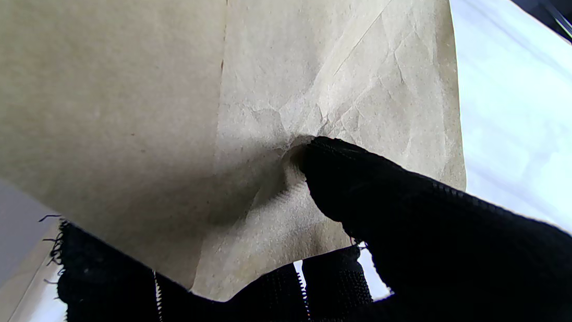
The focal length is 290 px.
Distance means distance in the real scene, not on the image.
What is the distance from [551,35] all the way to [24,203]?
1342mm

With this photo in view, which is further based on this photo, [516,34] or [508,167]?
[516,34]

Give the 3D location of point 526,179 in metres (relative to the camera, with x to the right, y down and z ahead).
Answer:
(0.574, 0.045, 0.712)

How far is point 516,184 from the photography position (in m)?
0.699

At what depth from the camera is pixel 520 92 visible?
795mm

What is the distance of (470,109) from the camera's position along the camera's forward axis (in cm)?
72.3

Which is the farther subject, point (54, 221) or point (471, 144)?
point (471, 144)

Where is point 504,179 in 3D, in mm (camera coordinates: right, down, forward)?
(508, 44, 693)

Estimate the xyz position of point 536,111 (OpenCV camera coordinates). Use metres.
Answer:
(0.666, -0.132, 0.791)

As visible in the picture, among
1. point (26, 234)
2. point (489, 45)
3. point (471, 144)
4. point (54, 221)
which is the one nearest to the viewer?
point (26, 234)

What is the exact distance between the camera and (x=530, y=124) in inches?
30.22

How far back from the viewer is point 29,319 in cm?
39.9

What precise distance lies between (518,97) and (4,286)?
116.4cm

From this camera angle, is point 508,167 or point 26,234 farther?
point 508,167

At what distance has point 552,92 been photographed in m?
0.832

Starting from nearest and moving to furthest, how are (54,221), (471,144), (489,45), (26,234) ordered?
(26,234) → (54,221) → (471,144) → (489,45)

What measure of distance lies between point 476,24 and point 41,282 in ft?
3.764

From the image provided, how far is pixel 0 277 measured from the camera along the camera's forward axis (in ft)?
1.108

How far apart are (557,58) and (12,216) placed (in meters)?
1.311

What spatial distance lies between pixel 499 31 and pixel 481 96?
25.9 cm

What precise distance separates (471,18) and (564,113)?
0.367 metres

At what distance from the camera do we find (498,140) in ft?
2.369

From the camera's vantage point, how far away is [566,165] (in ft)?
2.503
